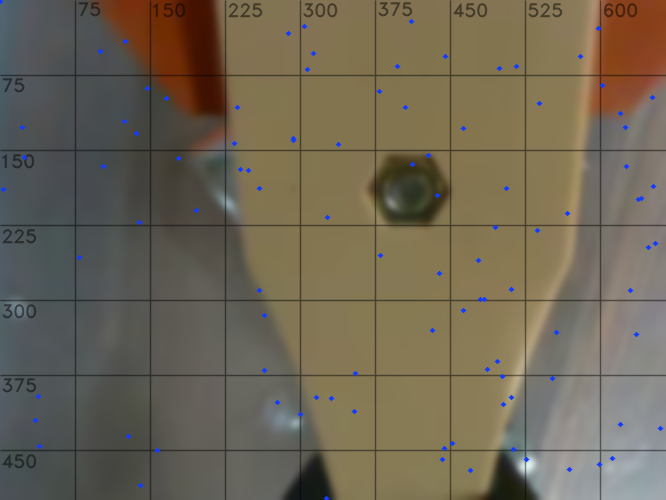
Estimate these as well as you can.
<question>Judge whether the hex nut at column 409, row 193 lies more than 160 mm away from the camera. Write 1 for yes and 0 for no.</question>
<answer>0</answer>
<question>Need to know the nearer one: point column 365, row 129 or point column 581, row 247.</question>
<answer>Point column 365, row 129</answer>
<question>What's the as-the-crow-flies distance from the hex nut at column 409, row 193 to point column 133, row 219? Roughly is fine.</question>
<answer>130 mm</answer>
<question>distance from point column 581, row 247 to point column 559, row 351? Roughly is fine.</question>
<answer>31 mm</answer>
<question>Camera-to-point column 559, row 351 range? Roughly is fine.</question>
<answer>178 mm</answer>
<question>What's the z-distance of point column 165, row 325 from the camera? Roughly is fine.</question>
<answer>186 mm</answer>
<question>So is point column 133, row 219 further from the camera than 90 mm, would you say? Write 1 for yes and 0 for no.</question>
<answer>1</answer>
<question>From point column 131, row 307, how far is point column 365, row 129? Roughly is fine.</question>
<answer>140 mm</answer>
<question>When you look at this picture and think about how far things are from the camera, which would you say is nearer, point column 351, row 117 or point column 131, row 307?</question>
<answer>Point column 351, row 117</answer>
